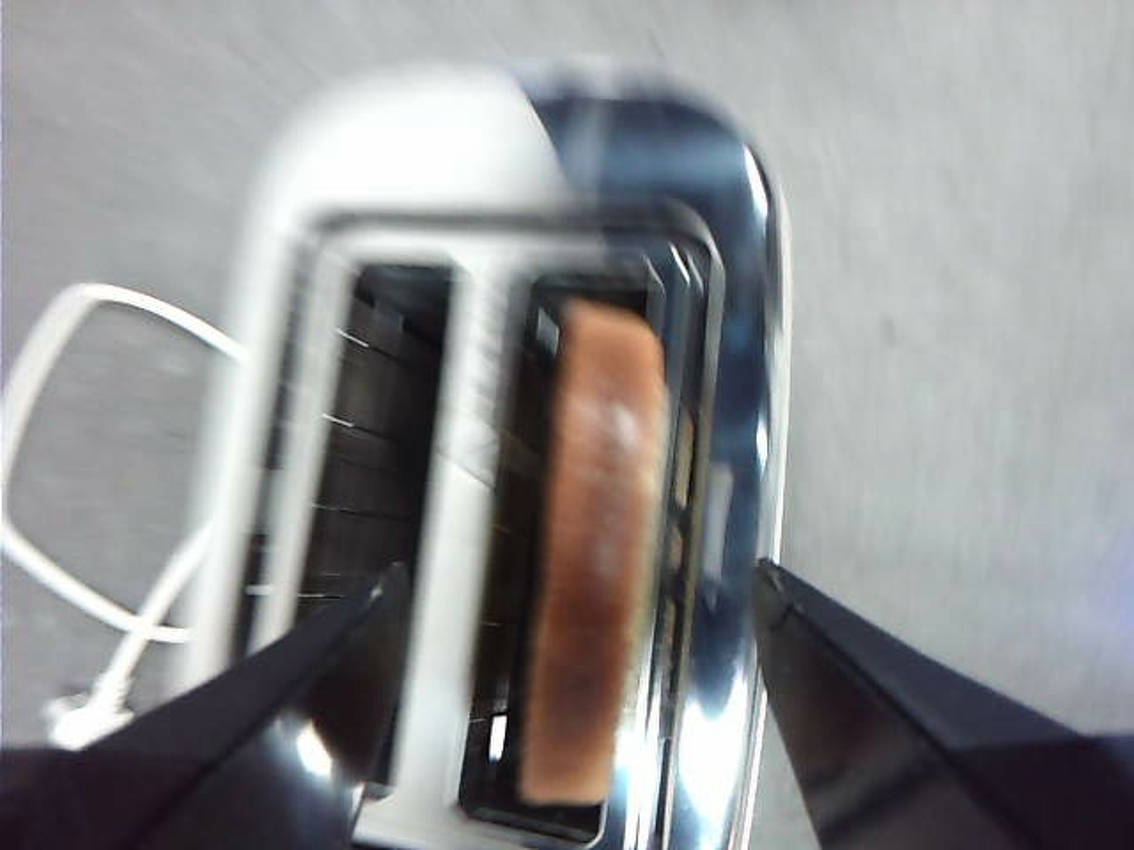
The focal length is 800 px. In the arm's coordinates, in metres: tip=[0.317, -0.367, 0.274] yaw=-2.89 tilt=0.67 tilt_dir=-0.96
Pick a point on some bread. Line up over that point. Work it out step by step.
Bread: pixel (594, 532)
Going straight down, the gripper lands at: (655, 605)
Gap right in the picture ≈ -0.013 m
Gap up in the picture ≈ 0.018 m
Picture right, in the arm's axes = (cos(yaw), sin(yaw)) = (cos(-2.89), sin(-2.89)) = (-0.969, -0.249)
Picture up, in the arm's axes = (-sin(yaw), cos(yaw)) = (0.249, -0.969)
Move = gap right · picture right + gap up · picture up = -0.013 · (-0.969, -0.249) + 0.018 · (0.249, -0.969) = (0.017, -0.014) m
New position = tip + move = (0.317, -0.367) + (0.017, -0.014) = (0.334, -0.381) m
Length of the move = √(0.017² + (-0.014)²) = 0.022 m
Lined up before moving (within 0.02 m)? 0.022 ≥ 0.02, so no
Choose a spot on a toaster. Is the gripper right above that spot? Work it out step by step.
Toaster: pixel (388, 177)
Going straight down, the gripper lands at: (655, 605)
Gap right in the picture ≈ -0.074 m
Gap up in the picture ≈ 0.125 m
Picture right, in the arm's axes = (cos(yaw), sin(yaw)) = (cos(-2.89), sin(-2.89)) = (-0.969, -0.249)
Picture up, in the arm's axes = (-sin(yaw), cos(yaw)) = (0.249, -0.969)
Move = gap right · picture right + gap up · picture up = -0.074 · (-0.969, -0.249) + 0.125 · (0.249, -0.969) = (0.103, -0.103) m
New position = tip + move = (0.317, -0.367) + (0.103, -0.103) = (0.420, -0.470) m
Length of the move = √(0.103² + (-0.103)²) = 0.146 m
Lined up (within 0.02 m)? 0.146 ≥ 0.02, so no
